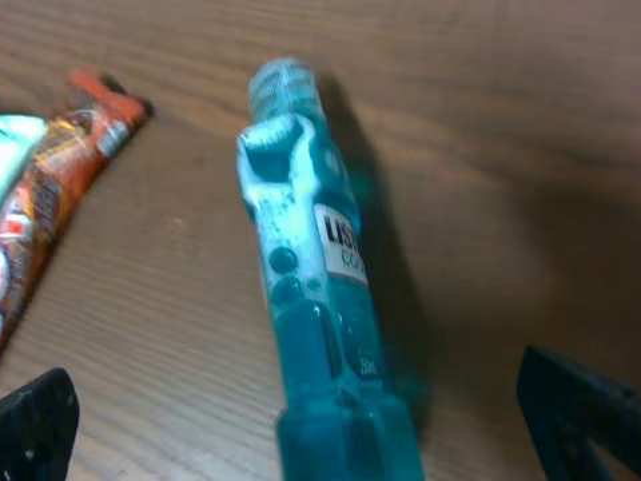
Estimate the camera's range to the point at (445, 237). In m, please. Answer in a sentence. The range from the camera to the point at (445, 237) is 0.203 metres.
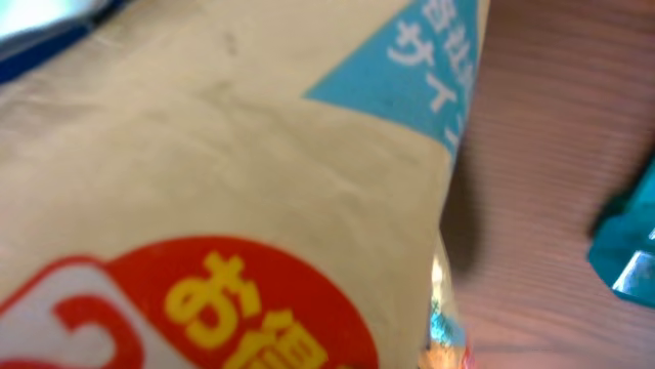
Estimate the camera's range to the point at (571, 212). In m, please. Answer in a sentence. The range from the camera to the point at (571, 212) is 0.163 metres.
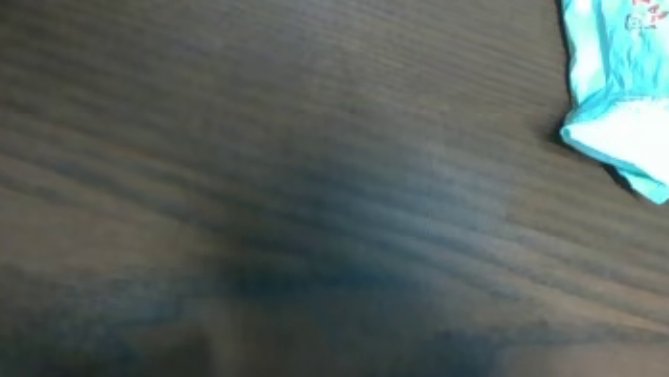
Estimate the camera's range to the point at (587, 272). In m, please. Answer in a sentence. The range from the camera to the point at (587, 272) is 0.204 metres.
